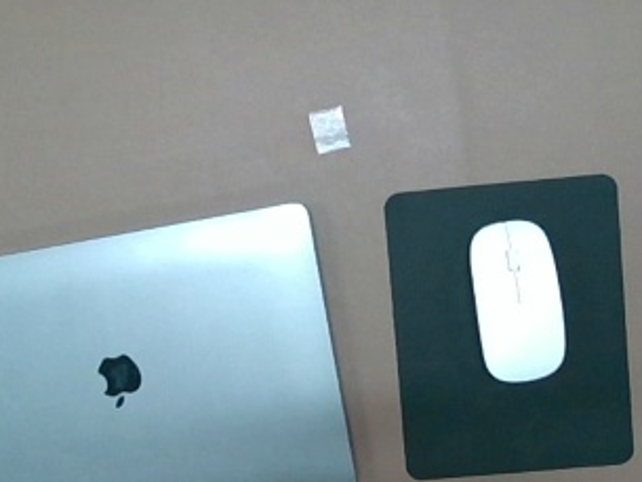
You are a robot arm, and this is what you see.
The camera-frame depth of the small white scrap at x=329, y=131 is 0.58 meters.
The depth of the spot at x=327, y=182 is 0.58 meters.
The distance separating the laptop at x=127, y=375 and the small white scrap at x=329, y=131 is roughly 0.23 meters.
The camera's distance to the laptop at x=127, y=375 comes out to 0.58 meters.
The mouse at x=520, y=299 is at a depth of 0.58 meters.
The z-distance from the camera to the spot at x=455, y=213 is 0.58 meters.
